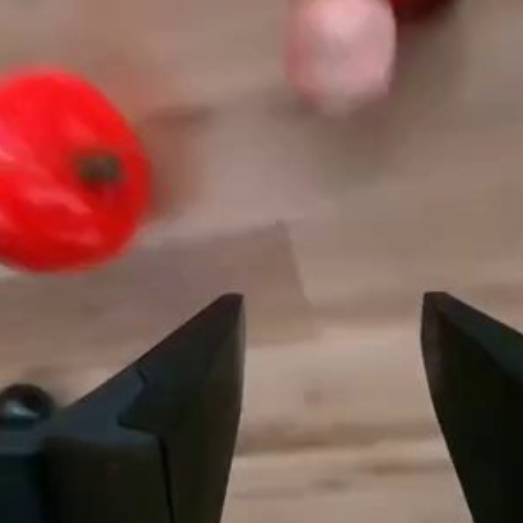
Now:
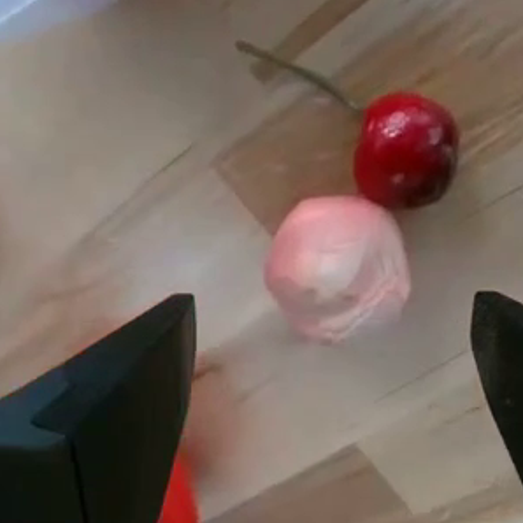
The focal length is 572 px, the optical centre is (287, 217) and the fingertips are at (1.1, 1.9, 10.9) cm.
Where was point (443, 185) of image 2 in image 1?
[442, 9]
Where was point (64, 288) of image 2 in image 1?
[115, 0]
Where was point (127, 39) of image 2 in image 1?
out of view
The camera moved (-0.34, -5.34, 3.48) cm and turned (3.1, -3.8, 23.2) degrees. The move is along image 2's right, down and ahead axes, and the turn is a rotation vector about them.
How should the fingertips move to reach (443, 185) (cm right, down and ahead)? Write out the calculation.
Same point in image 1: (442, 9)
Lens distortion: small
Without the rotation = (442, 9) rotated by (-3.1, 3.8, -23.2) degrees = (390, -11)
Shift in y = -11 - 185 = -196 px
Pixels from centre = -11 - 217 = -228 px
Depth = (focal length · move down - pixels from centre · move ahead) / shift = (572 · (-5.34) - (-228) · 3.48) / (-196) = (-3054.48 - (-793.44)) / (-196) = -2261.04 / (-196) = 11.5 cm
Right of the camera = (x - centre x) · depth / focal length = (443 - 287) · 11.5 / 572 = 3.1 cm
Down from the camera = (y - centre y) · depth / focal length = (185 - 217) · 11.5 / 572 = -0.6 cm
From the fingertips = (right, down, depth) - fingertips = (3.1, -0.6, 11.5) - (1.1, 1.9, 10.9) = (2.0, -2.5, 0.6) cm
Between the fingers? no
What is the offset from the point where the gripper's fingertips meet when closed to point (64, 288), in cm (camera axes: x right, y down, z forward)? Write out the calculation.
Same point in image 1: (115, 0)
Lens distortion: small
Without the rotation = (115, 0) rotated by (-3.1, 3.8, -23.2) degrees = (95, 112)
Shift in y = 112 - 288 = -176 px
Pixels from centre = 112 - 217 = -105 px
Depth = (focal length · move down - pixels from centre · move ahead) / shift = (572 · (-5.34) - (-105) · 3.48) / (-176) = (-3054.48 - (-365.4)) / (-176) = -2689.08 / (-176) = 15.3 cm
Right of the camera = (x - centre x) · depth / focal length = (64 - 287) · 15.3 / 572 = -6.0 cm
Down from the camera = (y - centre y) · depth / focal length = (288 - 217) · 15.3 / 572 = 1.9 cm
From the fingertips = (right, down, depth) - fingertips = (-6.0, 1.9, 15.3) - (1.1, 1.9, 10.9) = (-7.1, 0.0, 4.4) cm
Between the fingers? no
